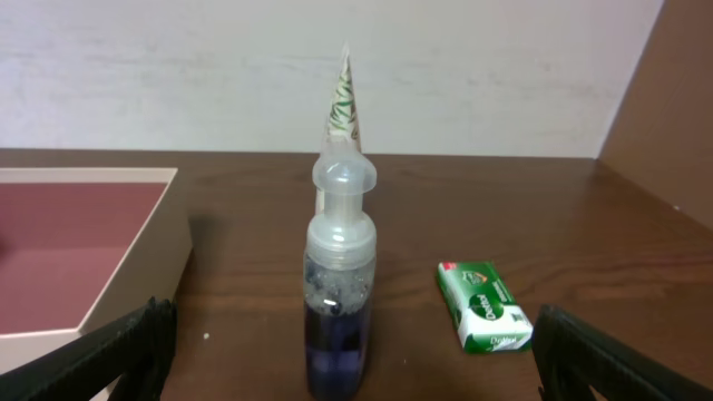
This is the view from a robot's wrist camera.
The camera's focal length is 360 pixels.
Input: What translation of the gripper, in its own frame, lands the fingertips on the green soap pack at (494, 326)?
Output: right 109 millimetres, down 136 millimetres, forward 143 millimetres
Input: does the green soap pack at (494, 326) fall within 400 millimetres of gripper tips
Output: yep
